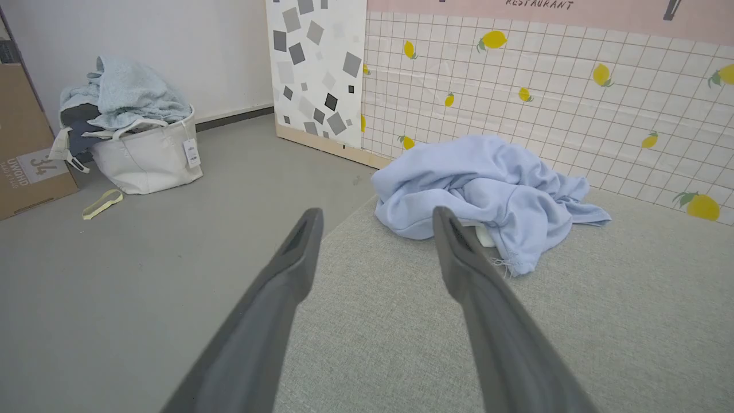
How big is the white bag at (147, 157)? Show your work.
Real span: about 25.8 cm
Edge pixels: (139, 119), (155, 191)
Span in the image = sqrt((155 - 139)^2 + (191 - 119)^2) = 74 px
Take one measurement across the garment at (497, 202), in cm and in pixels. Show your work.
Real span: about 21.7 cm
Edge pixels: (389, 165), (570, 228)
Span in the image = sqrt((570 - 389)^2 + (228 - 165)^2) = 192 px
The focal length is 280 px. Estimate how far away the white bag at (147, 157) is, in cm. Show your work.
Distance = focal length * real span / span in the image = 280 * 25.8 / 74 = 97.6 cm
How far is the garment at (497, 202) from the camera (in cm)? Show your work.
Distance = focal length * real span / span in the image = 280 * 21.7 / 192 = 31.6 cm
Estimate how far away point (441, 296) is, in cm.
25.5
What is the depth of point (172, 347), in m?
0.546
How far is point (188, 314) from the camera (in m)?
0.610
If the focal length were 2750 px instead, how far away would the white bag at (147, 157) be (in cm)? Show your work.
Distance = focal length * real span / span in the image = 2750 * 25.8 / 74 = 958.8 cm
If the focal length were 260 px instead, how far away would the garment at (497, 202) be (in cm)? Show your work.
Distance = focal length * real span / span in the image = 260 * 21.7 / 192 = 29.4 cm
